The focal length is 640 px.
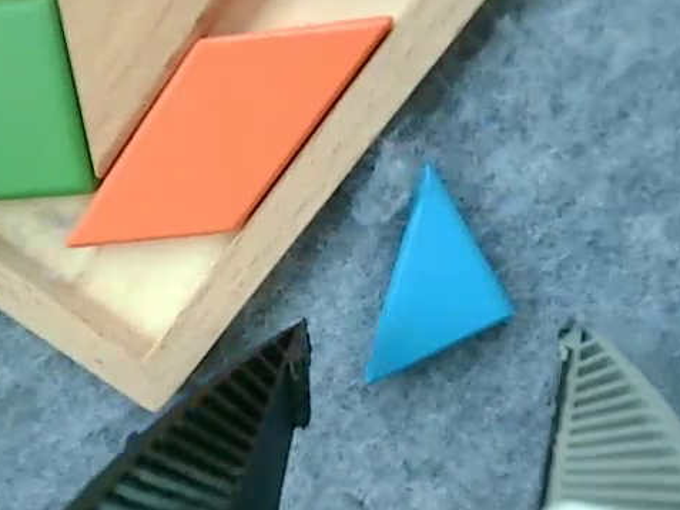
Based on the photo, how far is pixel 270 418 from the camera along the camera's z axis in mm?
105

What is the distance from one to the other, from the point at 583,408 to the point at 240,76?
8.0cm

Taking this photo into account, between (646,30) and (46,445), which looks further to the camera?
(46,445)

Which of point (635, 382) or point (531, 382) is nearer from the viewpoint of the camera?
point (635, 382)

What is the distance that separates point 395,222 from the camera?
132mm

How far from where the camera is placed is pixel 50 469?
6.11 inches

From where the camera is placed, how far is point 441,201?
12.5 centimetres

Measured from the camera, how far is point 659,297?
0.436ft

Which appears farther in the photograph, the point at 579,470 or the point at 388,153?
the point at 388,153

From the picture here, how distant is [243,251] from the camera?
0.419 ft

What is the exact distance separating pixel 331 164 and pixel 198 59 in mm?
30

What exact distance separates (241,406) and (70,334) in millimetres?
49

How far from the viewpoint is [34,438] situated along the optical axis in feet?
0.50

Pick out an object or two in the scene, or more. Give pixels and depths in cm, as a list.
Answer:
- tray (17, 292): 13.2 cm
- orange parallelogram (231, 121): 11.8 cm
- small blue triangle (436, 279): 12.7 cm

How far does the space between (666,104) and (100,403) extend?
0.443 feet

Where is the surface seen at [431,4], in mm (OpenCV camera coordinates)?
(16, -43, 111)

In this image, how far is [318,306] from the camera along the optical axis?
13.8 cm

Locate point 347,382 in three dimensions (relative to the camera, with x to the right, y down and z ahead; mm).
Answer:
(2, 28, 143)
